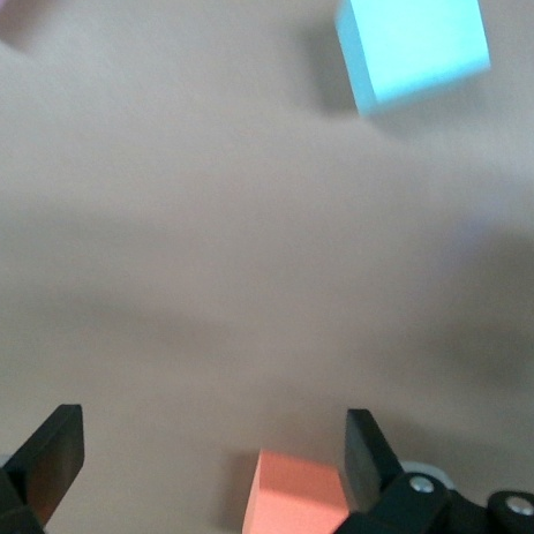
For the gripper to back away from the pale pink block at pixel (298, 496), is the correct image-space direction up or down? Up.
Keeping the light blue block at pixel (413, 37) where it is, which way must the pale pink block at pixel (298, 496) be moved to reach it, right or left? Right.
Which way does the pale pink block at pixel (298, 496) have to go in the picture to reach the light blue block at pixel (413, 37)? Up or down? Up.
